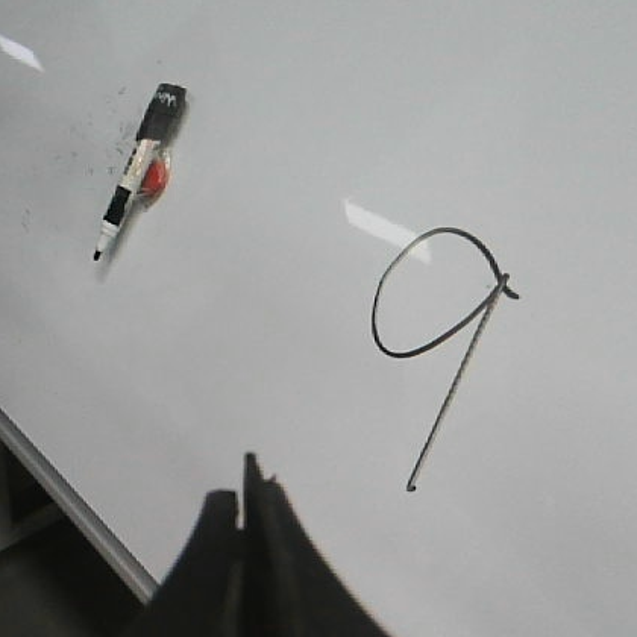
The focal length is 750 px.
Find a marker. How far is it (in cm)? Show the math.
Location: (164, 111)
Opposite edges: (95, 248), (176, 85)
Apparent size = √((176 − 95)² + (248 − 85)²) = 182 px
Real size ≈ 13.4 cm
Depth = focal length × real size ÷ apparent size = 750 × 13.4 ÷ 182 = 55.2 cm
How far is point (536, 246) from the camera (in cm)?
38.9
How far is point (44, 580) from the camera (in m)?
1.35
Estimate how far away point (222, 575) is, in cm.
8.6
